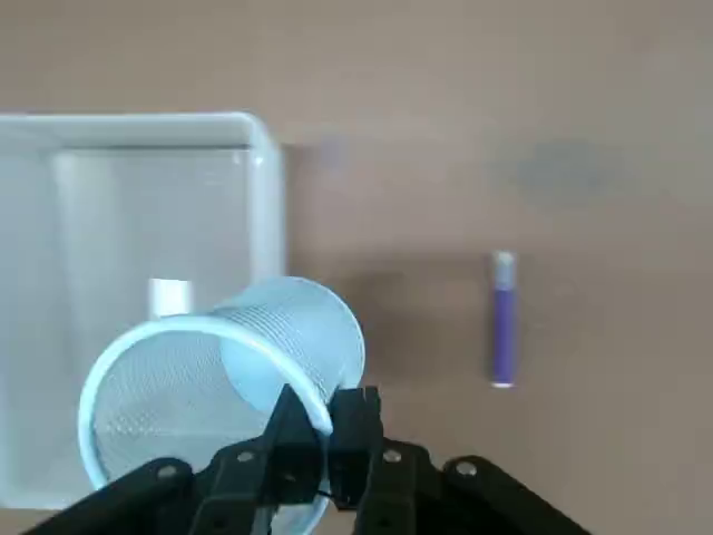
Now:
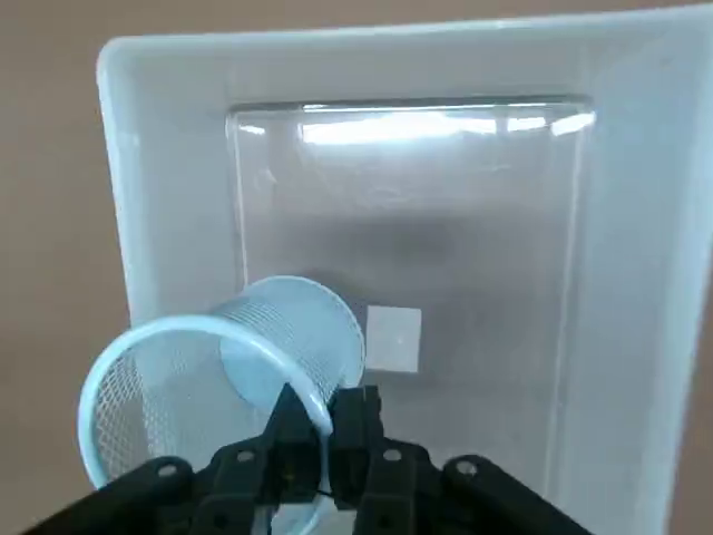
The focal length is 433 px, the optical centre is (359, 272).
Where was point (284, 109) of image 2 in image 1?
[91, 149]
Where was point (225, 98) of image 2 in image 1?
[48, 141]
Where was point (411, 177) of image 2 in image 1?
[174, 194]
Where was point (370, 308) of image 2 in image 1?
[154, 280]
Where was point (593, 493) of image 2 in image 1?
hidden
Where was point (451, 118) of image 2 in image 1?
[195, 156]
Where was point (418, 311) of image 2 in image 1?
[185, 282]
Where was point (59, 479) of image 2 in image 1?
out of view
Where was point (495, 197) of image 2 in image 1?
[227, 207]
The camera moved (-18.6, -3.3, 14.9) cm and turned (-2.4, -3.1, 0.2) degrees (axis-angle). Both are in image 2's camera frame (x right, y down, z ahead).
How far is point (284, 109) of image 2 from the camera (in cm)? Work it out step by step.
Same point in image 1: (91, 149)
Lens distortion: small
Without the rotation = (91, 149) rotated by (2.4, 3.1, -0.2) degrees = (119, 134)
Disparity in x = 119 - 284 = -165 px
Pixels from centre = 119 - 359 = -240 px
Depth = (focal length * move right - pixels from centre * move ahead) / disparity = (433 * (-18.6) - (-240) * 14.9) / (-165) = (-8053.8 - (-3576)) / (-165) = -4477.8 / (-165) = 27.1 cm
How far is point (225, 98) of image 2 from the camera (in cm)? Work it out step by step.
Same point in image 1: (48, 141)
Lens distortion: small
Without the rotation = (48, 141) rotated by (2.4, 3.1, -0.2) degrees = (78, 127)
Disparity in x = 78 - 225 = -147 px
Pixels from centre = 78 - 359 = -281 px
Depth = (focal length * move right - pixels from centre * move ahead) / disparity = (433 * (-18.6) - (-281) * 14.9) / (-147) = (-8053.8 - (-4186.9)) / (-147) = -3866.9 / (-147) = 26.3 cm
